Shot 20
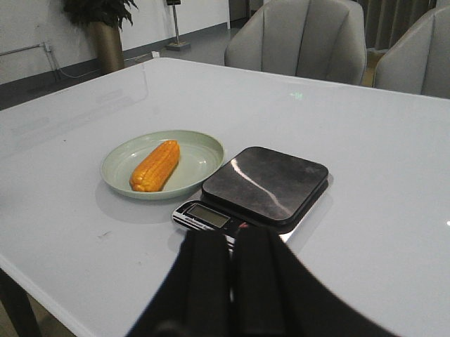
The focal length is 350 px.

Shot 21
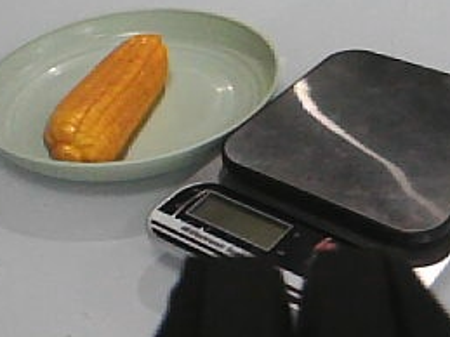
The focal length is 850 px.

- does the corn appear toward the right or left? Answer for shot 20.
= left
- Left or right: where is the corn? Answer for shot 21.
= left
